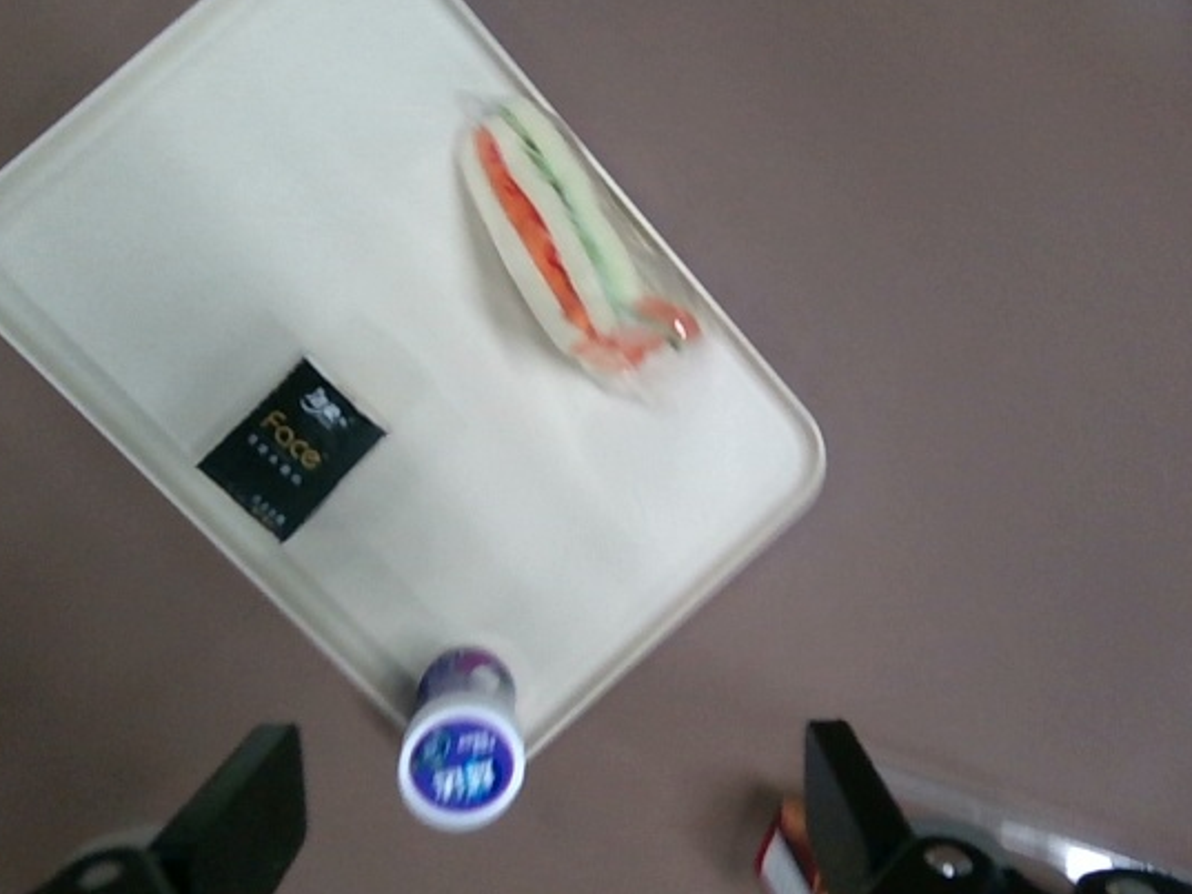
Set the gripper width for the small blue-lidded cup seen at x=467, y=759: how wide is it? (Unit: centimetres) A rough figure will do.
Just about 5 centimetres.

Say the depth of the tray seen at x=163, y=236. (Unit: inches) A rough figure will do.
About 16 inches.

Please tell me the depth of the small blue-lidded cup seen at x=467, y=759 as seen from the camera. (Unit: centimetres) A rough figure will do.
I'd say 37 centimetres.

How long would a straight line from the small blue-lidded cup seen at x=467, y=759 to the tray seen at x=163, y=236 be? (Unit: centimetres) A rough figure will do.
Approximately 29 centimetres.

